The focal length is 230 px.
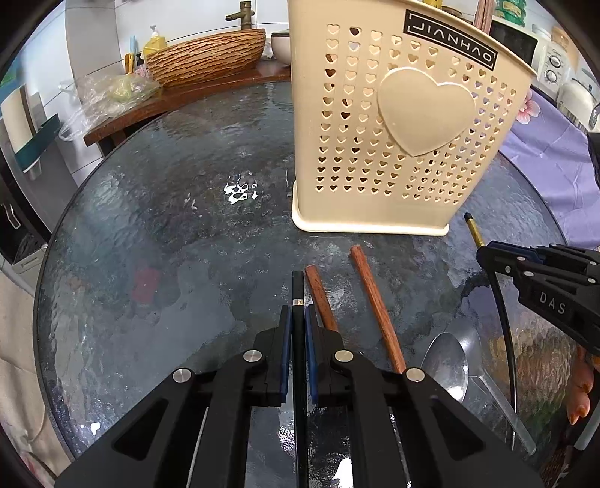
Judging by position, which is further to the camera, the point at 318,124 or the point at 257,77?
the point at 257,77

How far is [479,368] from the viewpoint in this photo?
4.20 inches

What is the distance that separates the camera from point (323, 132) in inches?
4.05

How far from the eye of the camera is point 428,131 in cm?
9.4

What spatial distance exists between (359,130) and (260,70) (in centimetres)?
65.4

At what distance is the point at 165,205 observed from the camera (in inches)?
7.37

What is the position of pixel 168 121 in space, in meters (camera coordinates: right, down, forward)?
(-0.235, -0.235, 0.316)

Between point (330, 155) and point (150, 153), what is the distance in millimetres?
275

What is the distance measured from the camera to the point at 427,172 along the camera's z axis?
120mm

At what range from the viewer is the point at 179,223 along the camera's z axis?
0.570 feet

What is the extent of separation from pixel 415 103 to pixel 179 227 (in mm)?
185

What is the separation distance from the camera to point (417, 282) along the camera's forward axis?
0.147 m

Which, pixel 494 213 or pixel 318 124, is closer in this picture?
pixel 318 124

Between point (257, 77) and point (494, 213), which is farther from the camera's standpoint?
point (257, 77)

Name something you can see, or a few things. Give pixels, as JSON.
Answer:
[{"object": "silver band", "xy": [299, 302]}, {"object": "glass counter", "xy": [169, 233]}]

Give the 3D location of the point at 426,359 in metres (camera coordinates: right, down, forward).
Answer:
(0.079, 0.066, 0.115)

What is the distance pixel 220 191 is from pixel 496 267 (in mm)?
243

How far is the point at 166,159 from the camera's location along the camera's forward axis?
0.236m
